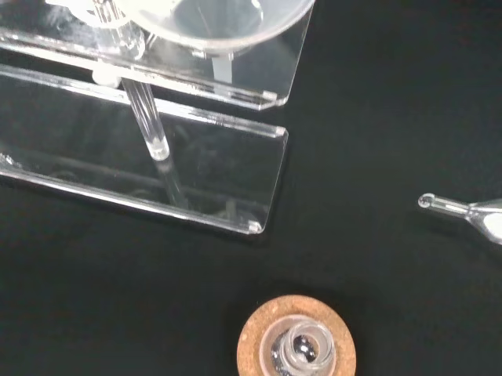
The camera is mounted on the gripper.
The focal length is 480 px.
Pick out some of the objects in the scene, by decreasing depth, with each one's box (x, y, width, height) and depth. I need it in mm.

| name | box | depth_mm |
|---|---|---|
| round cork ring | [237, 295, 119, 81] | 317 |
| clear plastic funnel | [115, 0, 200, 54] | 203 |

